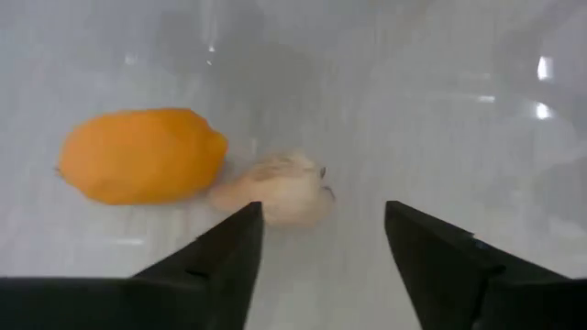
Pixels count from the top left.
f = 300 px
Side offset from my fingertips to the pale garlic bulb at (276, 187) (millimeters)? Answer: 19 mm to the left.
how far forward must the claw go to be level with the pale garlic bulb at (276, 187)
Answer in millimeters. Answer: 30 mm.
